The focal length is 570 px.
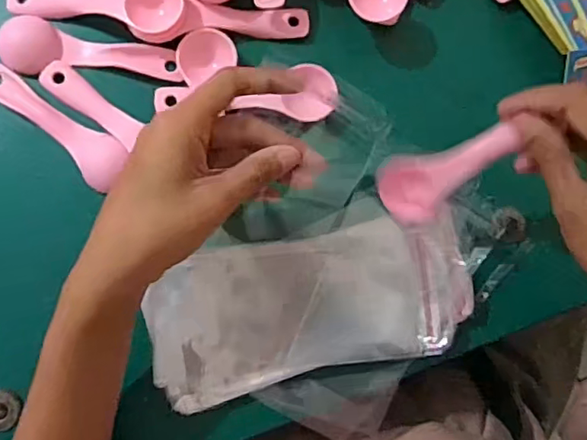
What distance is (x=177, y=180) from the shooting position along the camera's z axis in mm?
265

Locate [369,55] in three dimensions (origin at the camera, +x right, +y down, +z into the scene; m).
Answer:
(0.052, -0.113, 0.386)

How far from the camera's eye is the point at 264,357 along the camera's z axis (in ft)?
1.173

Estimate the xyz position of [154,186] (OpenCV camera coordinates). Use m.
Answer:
(-0.063, -0.015, 0.263)

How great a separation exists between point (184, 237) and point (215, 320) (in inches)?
4.08

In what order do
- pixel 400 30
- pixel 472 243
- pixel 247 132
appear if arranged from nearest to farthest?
pixel 247 132, pixel 472 243, pixel 400 30

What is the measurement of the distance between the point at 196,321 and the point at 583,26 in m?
0.313

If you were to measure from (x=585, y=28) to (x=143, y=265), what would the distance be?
0.313 m

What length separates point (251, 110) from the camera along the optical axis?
359 millimetres

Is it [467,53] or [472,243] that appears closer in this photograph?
[472,243]

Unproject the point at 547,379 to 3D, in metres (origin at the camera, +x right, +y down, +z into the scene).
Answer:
(0.241, 0.151, 0.522)

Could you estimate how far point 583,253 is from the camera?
0.272 meters

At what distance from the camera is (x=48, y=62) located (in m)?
0.363

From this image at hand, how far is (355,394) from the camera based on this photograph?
0.360 metres

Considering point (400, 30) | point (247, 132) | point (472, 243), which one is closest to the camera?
point (247, 132)

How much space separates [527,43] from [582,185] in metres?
0.166

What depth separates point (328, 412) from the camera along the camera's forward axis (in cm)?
35.6

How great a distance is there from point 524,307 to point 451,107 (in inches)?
5.80

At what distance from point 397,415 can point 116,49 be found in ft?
1.088

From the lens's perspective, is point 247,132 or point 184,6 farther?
point 184,6

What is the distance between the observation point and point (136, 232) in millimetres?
261

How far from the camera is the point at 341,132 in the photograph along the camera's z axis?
14.22 inches
